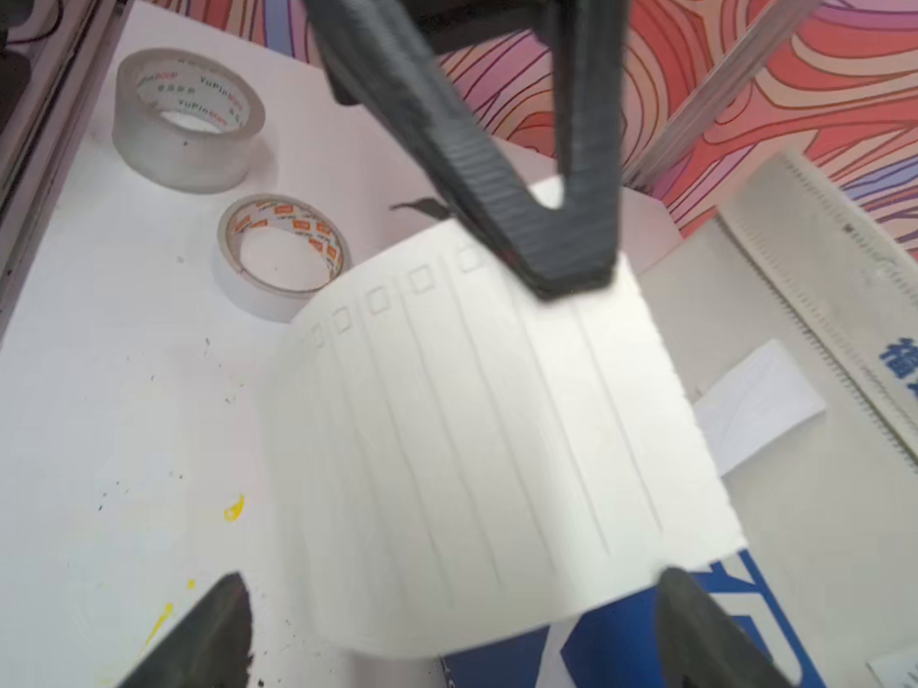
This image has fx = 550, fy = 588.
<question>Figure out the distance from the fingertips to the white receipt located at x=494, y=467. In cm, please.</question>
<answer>Roughly 2.2 centimetres.</answer>
